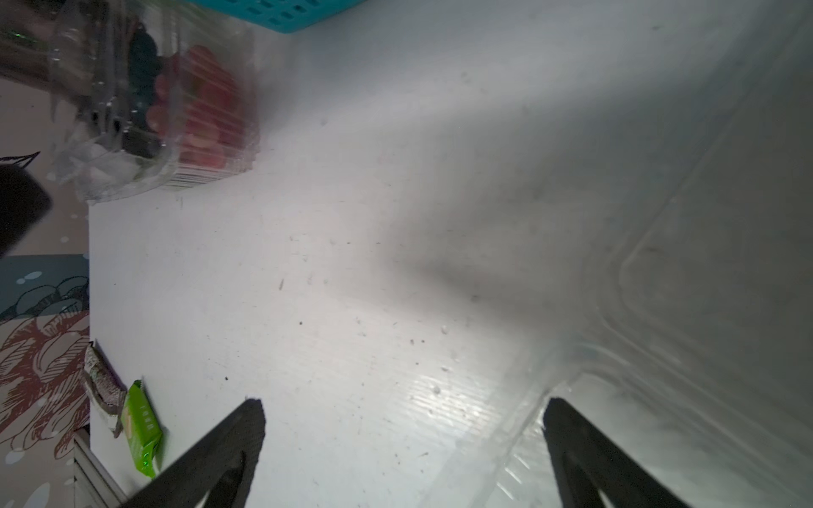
(1) Determine whether the teal basket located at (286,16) is within 100 mm of the end-effector fingertips. Reply YES or NO.
Solution: NO
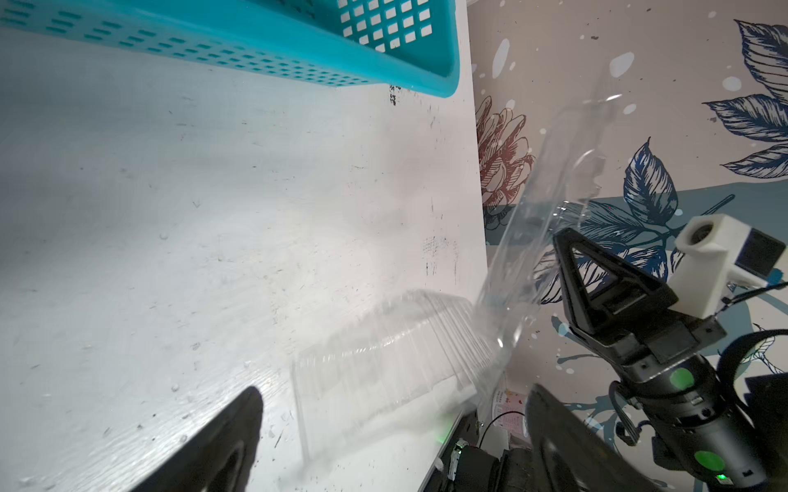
(2) Determine whether the teal perforated basket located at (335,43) is within 97 mm of the end-effector fingertips. Reply YES or NO.
Solution: NO
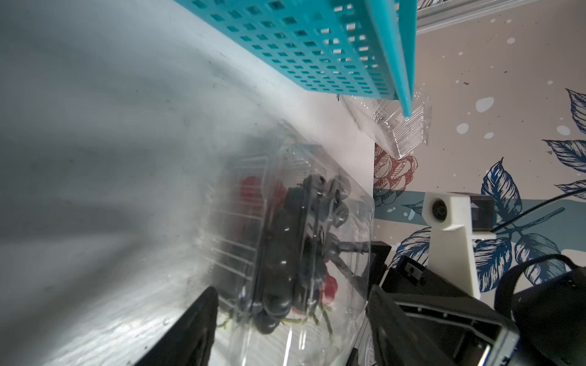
(3) Determine whether the teal perforated basket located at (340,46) is within 250 mm of the end-effector fingertips. Reply YES or NO.
Solution: YES
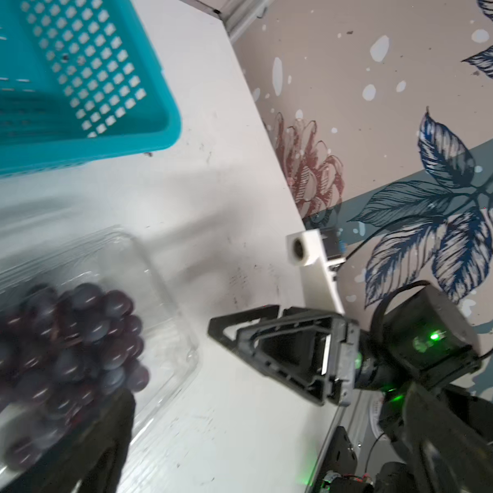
(4) Determine whether the teal basket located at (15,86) is within 440 mm of the end-effector fingertips. Reply YES or NO.
Solution: YES
